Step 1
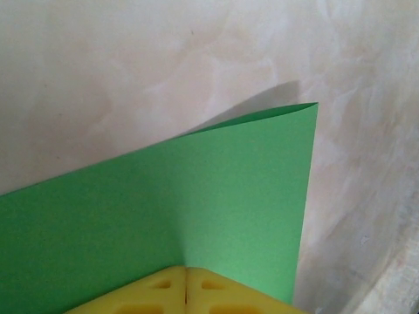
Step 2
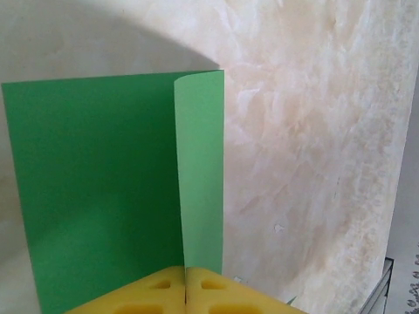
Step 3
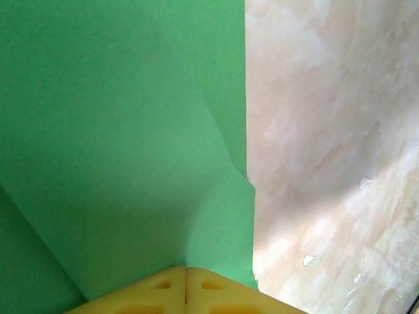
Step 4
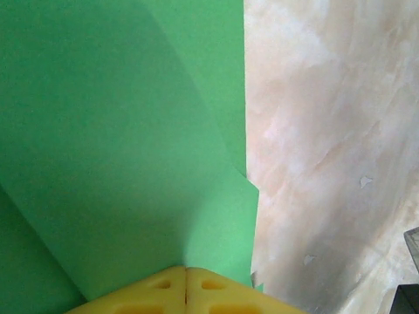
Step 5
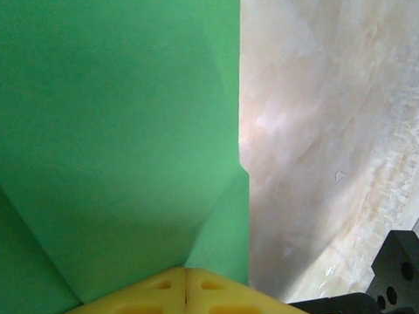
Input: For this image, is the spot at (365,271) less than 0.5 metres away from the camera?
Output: Yep
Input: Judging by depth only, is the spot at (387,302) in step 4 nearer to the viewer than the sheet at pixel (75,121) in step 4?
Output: Nope
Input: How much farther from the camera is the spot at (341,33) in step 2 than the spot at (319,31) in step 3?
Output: 0.164 metres
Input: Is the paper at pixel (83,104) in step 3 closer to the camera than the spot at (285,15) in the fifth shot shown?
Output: Yep
